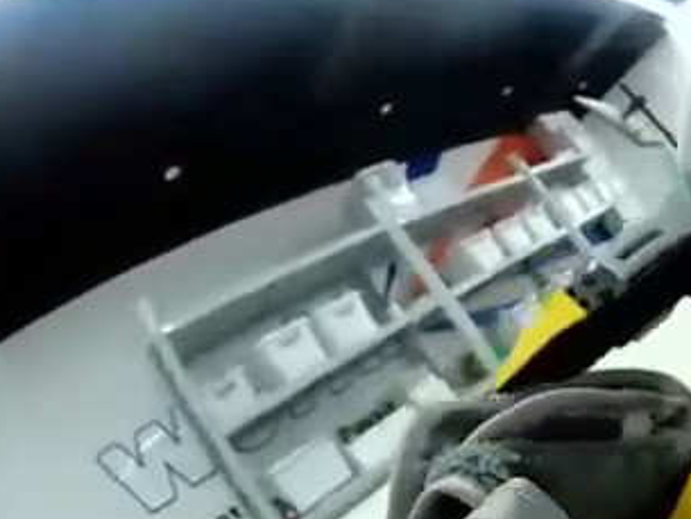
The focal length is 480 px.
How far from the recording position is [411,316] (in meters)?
2.608

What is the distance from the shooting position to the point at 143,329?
2.791 m

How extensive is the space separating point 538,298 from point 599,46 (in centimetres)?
324.5

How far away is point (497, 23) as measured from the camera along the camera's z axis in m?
3.386

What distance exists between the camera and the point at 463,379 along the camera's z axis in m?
3.190

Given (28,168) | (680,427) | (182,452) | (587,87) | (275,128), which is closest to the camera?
(680,427)

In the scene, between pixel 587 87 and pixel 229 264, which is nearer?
pixel 229 264

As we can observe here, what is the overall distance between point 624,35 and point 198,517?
6044 millimetres

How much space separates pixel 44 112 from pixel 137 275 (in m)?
1.361

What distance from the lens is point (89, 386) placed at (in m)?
2.495

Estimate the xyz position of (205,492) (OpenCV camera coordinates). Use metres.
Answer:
(-0.821, 1.240, 2.367)

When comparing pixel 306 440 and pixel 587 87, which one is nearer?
pixel 306 440

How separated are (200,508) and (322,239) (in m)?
2.033

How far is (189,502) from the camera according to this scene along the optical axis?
2.315m

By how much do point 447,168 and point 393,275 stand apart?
4.778 ft

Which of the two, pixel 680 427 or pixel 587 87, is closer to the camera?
pixel 680 427

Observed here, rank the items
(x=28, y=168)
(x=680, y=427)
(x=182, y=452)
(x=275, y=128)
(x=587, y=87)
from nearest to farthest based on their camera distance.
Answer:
(x=680, y=427)
(x=28, y=168)
(x=182, y=452)
(x=275, y=128)
(x=587, y=87)

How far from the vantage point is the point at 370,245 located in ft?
9.981

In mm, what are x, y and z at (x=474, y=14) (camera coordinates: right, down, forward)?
(860, -1864, 3166)

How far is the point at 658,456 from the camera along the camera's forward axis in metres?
0.105

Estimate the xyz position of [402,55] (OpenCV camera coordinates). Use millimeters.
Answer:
(343, -1445, 3154)

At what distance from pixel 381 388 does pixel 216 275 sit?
4.352 feet

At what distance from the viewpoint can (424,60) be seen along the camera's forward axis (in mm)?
3311
